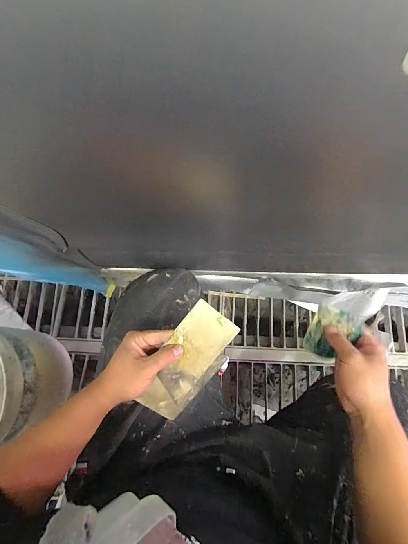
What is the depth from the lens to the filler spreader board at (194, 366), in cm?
43.3
